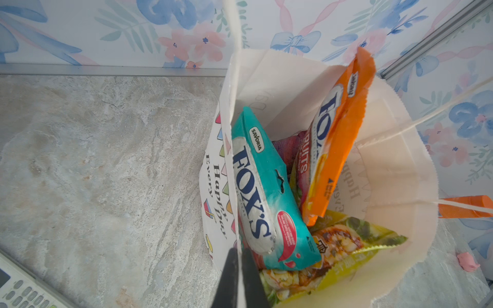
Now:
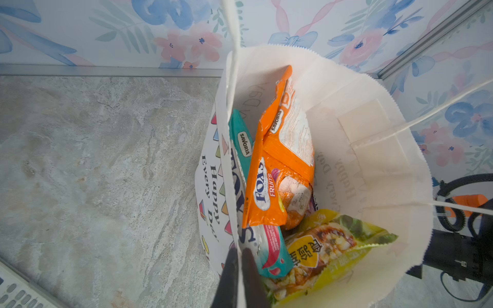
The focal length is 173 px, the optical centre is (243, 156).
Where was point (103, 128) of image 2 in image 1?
[108, 127]
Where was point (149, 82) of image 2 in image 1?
[153, 82]
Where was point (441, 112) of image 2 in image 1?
[445, 112]
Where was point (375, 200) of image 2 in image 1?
[379, 199]
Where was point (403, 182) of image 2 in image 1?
[408, 182]
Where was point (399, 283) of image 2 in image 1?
[402, 284]
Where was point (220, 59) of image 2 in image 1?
[223, 58]
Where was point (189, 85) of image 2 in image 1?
[192, 85]
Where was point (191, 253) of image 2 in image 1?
[194, 252]
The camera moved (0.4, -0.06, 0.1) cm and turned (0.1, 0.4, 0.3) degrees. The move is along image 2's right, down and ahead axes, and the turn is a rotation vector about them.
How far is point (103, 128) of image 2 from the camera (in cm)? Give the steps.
In image 1: (108, 127)
Lens distortion: small
Corrected for the turn = (108, 127) rotated by (-0.1, -0.4, -0.3) degrees = (106, 128)
Shift in x = 106 - 103 = 3 px, too small to triangulate
Depth by eye ≈ 32.5 cm
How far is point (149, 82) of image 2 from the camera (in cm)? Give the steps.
In image 1: (153, 82)
Lens distortion: small
Corrected for the turn = (153, 82) rotated by (-0.1, -0.4, -0.3) degrees = (151, 83)
Shift in x = 151 - 149 = 2 px, too small to triangulate
Depth by eye ≈ 38.1 cm
